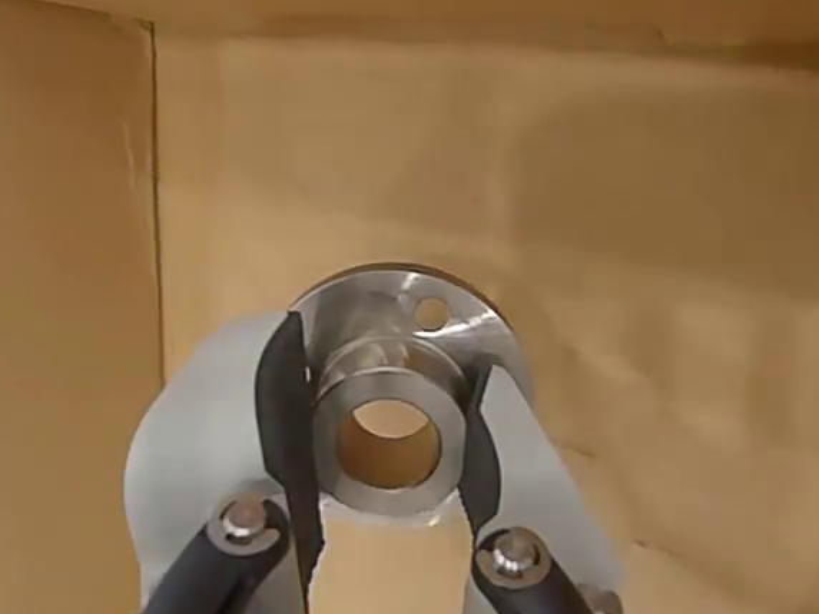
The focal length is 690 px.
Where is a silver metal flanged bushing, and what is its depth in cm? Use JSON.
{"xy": [397, 344], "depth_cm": 13.1}
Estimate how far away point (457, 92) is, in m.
0.148
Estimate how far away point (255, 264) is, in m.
0.188
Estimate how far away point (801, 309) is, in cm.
13.2
